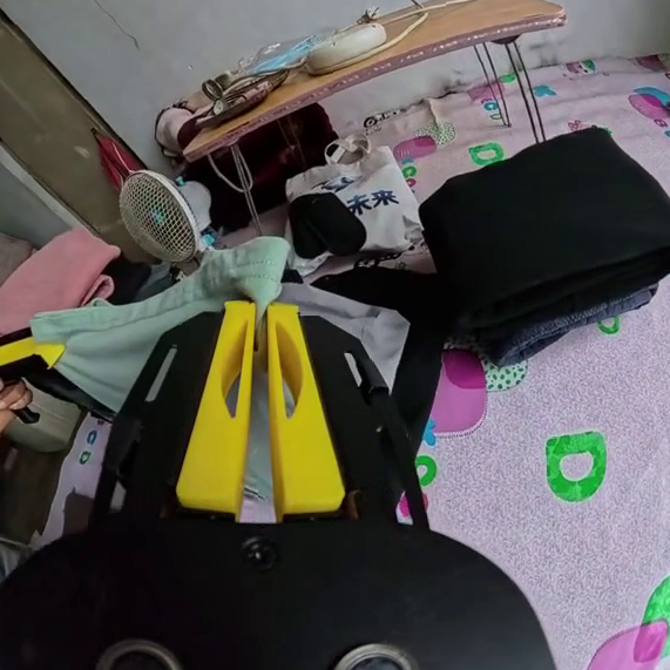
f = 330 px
Need to know if pixel 48,278 is further from the camera than pixel 114,554. Write 1 for yes and 0 for no.
Answer: 1
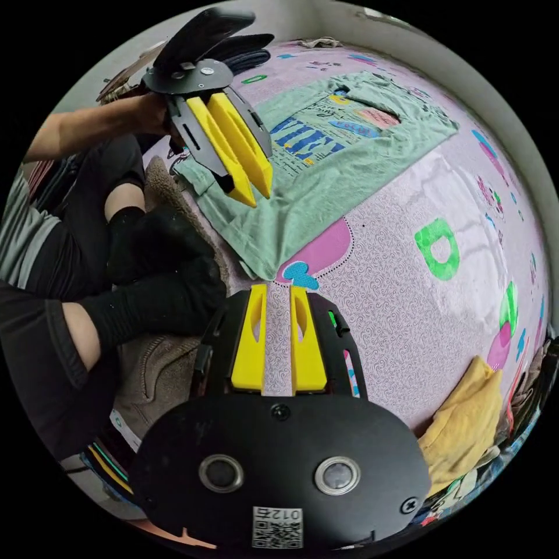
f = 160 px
Need to know if pixel 332,173 is further from the camera than pixel 191,190. Write 1 for yes and 0 for no.
Answer: 0
